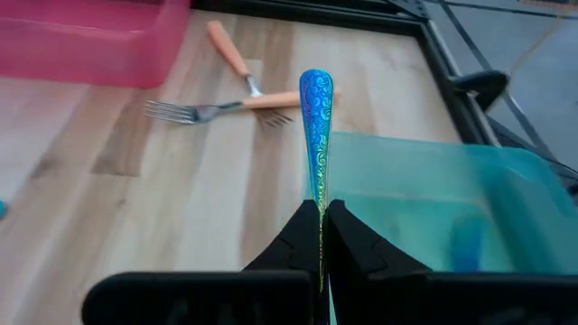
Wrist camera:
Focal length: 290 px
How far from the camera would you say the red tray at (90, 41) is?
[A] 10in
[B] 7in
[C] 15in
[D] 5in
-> A
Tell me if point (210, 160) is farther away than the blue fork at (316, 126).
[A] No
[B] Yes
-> B
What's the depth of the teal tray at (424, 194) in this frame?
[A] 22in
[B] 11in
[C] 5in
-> B
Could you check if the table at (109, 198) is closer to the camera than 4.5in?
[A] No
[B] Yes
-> A
